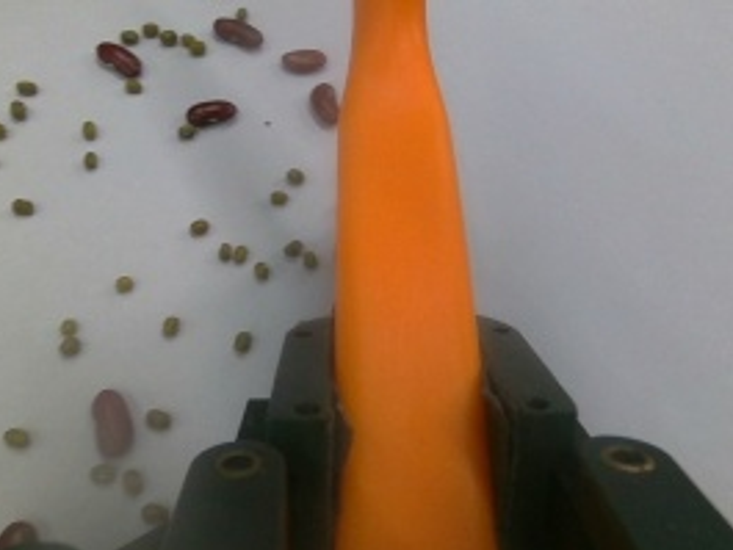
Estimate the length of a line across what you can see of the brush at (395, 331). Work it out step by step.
Physical size ≈ 2.0 cm
Edges: (336, 331), (477, 331)
Size in the image = 477 - 336 = 141 px
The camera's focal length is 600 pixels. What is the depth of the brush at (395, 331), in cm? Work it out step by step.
Depth = focal length * physical size / size in the image = 600 * 2.0 / 141 = 8.5 cm
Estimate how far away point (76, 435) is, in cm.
13.9
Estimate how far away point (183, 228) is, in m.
0.169
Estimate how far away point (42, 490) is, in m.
0.132
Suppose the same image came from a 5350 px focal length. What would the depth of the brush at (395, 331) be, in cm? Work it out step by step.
Depth = focal length * physical size / size in the image = 5350 * 2.0 / 141 = 75.9 cm
